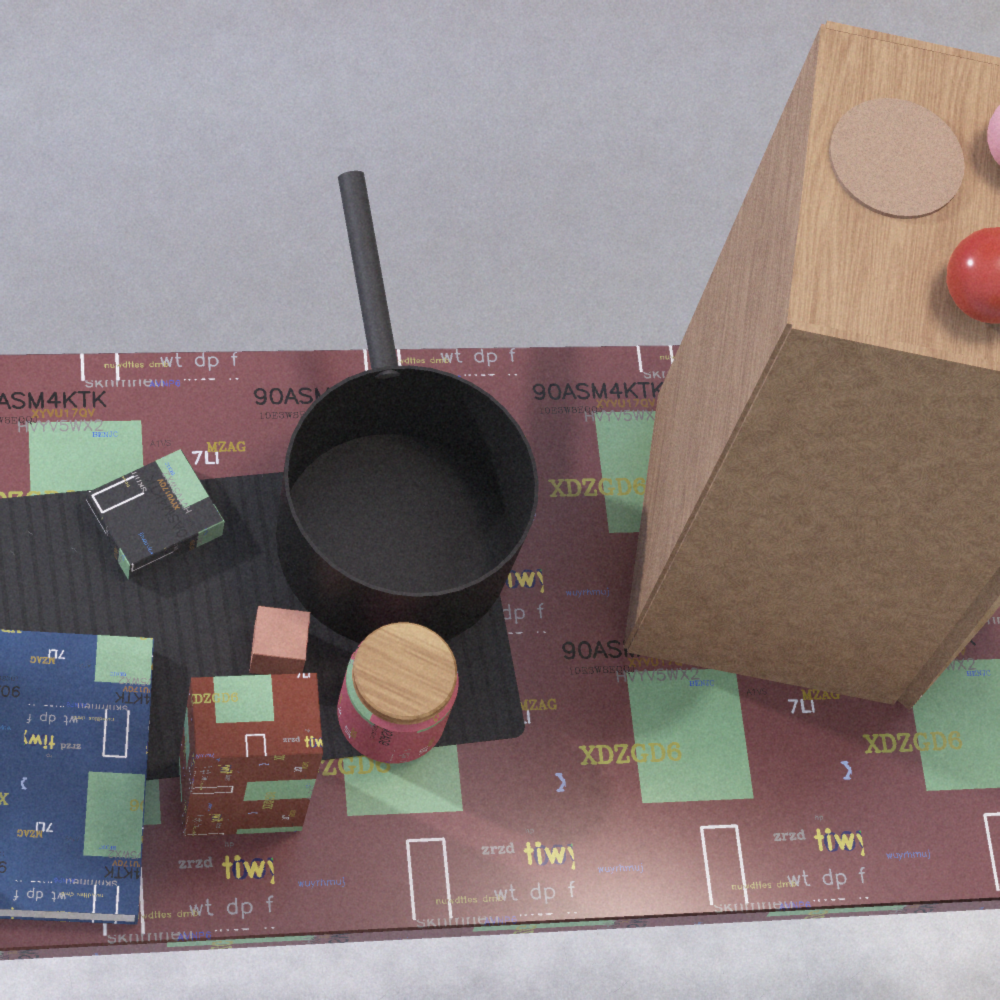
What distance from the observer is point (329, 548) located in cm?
229.3

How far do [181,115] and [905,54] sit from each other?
0.823 m

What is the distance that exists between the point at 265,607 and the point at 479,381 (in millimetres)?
297

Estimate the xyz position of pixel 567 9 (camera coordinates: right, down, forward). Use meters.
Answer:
(0.058, -0.420, 2.427)

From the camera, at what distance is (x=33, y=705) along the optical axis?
217.5 centimetres

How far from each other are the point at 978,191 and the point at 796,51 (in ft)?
2.215

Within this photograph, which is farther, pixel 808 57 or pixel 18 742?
pixel 18 742

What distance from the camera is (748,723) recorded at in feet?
7.510

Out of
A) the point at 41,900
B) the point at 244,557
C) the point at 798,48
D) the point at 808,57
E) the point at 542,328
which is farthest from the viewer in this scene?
the point at 542,328

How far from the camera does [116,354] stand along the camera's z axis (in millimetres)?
2344

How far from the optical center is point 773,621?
2206 millimetres

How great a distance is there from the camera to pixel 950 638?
219.1 cm

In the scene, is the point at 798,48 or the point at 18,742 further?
the point at 798,48

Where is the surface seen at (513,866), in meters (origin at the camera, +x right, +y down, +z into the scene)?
(0.011, 0.286, 2.207)

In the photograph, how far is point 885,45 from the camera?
1.916 meters

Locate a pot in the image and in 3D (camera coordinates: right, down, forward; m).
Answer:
[401, 482], at (-0.081, -0.014, 2.328)

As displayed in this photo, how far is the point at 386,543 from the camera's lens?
7.554 feet

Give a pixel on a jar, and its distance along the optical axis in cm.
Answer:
[398, 693], 214.9 cm

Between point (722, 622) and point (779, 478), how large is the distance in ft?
0.836
